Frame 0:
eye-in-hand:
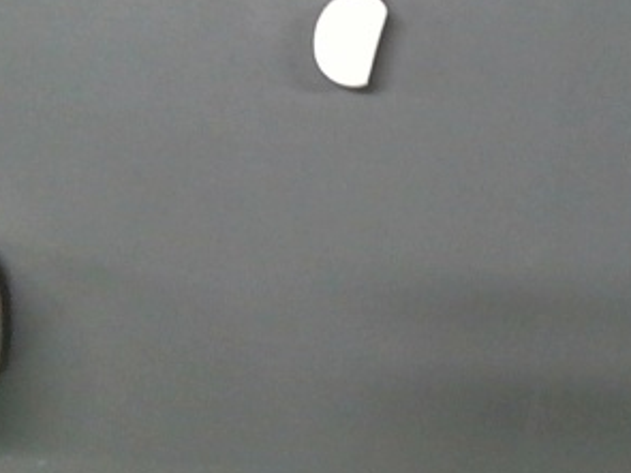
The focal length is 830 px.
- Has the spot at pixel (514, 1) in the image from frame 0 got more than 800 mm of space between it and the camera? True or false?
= False
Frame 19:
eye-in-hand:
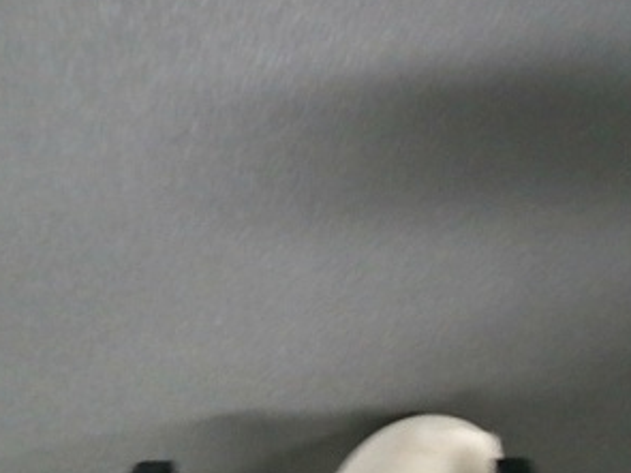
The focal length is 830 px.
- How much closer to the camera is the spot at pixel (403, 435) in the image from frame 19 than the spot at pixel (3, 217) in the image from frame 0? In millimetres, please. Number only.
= 462
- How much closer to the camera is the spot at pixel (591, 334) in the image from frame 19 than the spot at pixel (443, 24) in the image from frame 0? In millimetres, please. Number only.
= 401
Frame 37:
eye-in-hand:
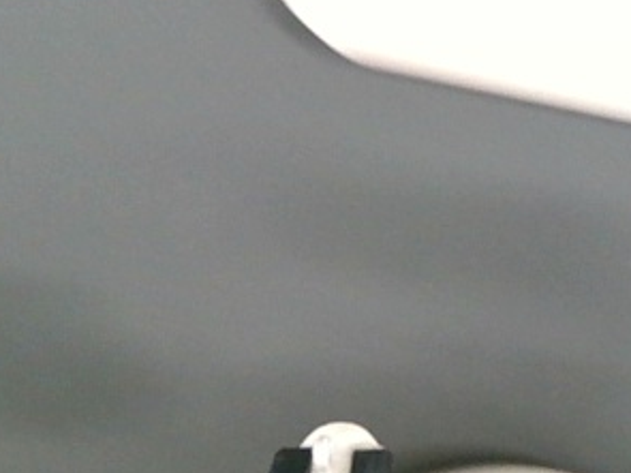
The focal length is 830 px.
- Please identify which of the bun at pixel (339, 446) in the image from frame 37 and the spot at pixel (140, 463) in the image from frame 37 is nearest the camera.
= bun at pixel (339, 446) in the image from frame 37
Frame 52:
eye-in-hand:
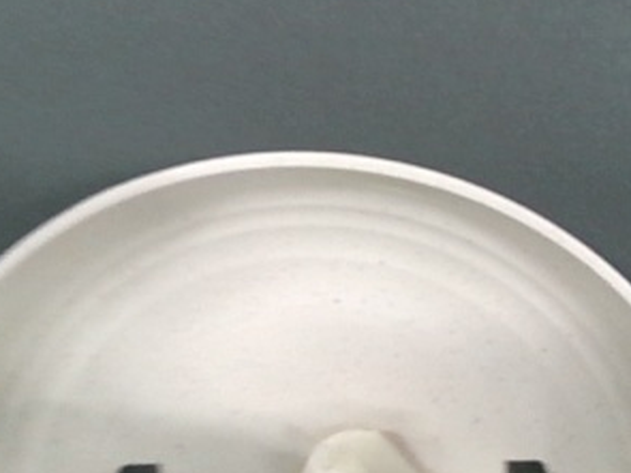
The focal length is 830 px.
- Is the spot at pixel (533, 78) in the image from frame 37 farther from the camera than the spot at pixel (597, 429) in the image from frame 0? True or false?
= False
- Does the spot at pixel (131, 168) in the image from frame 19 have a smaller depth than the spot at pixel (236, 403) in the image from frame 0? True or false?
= True
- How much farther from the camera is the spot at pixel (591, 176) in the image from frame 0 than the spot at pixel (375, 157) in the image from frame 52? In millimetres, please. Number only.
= 386
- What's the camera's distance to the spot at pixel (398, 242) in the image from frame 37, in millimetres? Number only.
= 335
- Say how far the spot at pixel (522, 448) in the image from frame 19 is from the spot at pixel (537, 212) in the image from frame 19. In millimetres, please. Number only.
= 51
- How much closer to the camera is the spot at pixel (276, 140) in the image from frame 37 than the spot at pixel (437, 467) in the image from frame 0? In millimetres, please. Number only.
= 317
